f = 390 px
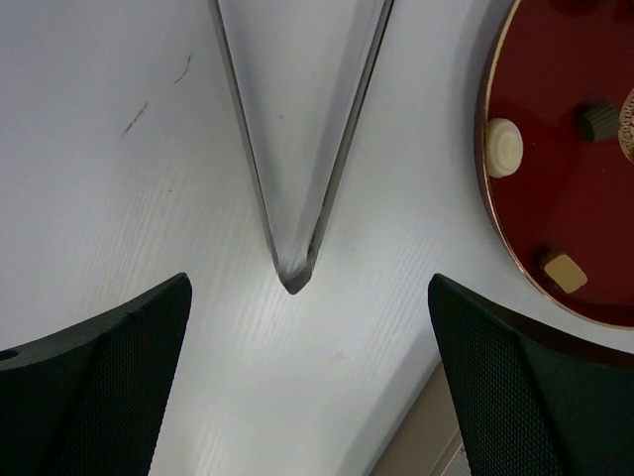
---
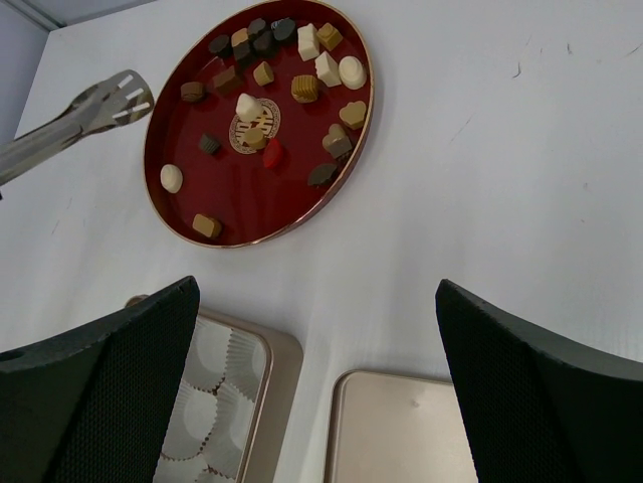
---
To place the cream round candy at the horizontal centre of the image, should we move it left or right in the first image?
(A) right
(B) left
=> (B)
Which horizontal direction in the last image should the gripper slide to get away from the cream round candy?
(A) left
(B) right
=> (B)
